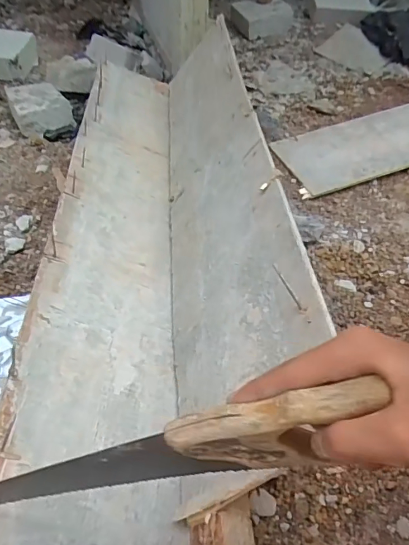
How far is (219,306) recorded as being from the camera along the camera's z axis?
54.8 centimetres

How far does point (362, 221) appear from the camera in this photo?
883mm

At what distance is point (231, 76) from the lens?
819 millimetres

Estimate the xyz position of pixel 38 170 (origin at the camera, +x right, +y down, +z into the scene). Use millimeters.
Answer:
(-378, -234, 998)

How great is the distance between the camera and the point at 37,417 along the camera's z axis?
1.489 feet

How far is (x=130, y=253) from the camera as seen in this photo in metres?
0.694

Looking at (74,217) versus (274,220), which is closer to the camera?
(274,220)

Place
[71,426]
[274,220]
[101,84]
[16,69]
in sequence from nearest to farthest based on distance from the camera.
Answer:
[71,426] < [274,220] < [101,84] < [16,69]

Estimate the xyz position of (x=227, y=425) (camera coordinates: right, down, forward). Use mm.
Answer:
(13, 89, 255)

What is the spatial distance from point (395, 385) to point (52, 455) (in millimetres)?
353

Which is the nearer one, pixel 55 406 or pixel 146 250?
pixel 55 406

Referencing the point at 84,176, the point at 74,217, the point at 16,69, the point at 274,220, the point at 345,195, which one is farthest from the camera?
the point at 16,69

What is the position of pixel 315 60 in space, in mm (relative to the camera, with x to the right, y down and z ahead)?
(382, -733, 1509)

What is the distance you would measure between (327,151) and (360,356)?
864 mm

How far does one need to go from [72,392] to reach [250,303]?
22.4cm

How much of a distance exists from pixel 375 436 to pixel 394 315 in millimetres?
554

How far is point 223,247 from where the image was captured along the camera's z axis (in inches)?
23.44

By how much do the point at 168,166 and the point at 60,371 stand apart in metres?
0.569

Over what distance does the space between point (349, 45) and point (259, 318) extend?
1.398m

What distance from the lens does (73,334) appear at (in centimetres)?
54.6

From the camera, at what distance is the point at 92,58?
138.1cm

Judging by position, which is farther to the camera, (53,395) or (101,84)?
(101,84)

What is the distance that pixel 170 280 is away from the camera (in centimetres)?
69.8
